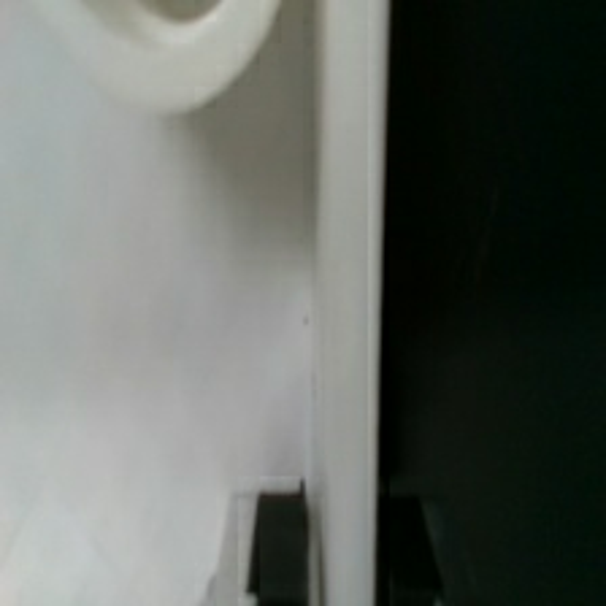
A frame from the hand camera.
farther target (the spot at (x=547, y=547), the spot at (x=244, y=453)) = spot at (x=547, y=547)
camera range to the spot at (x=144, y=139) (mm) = 64
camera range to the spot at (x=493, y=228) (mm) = 84
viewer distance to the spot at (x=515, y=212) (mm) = 84
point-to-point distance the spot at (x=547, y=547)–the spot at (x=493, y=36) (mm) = 66
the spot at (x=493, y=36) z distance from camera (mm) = 78
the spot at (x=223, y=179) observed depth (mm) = 66
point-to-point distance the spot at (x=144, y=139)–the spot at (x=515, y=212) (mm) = 68
